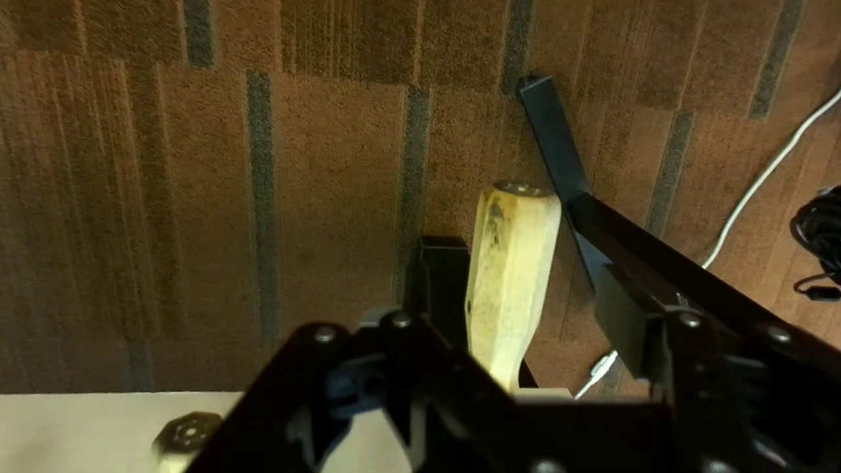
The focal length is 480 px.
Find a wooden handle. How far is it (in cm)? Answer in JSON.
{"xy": [518, 212], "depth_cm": 20.0}
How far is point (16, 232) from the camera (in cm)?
100.9
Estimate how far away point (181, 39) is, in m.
0.911
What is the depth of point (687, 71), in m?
1.056
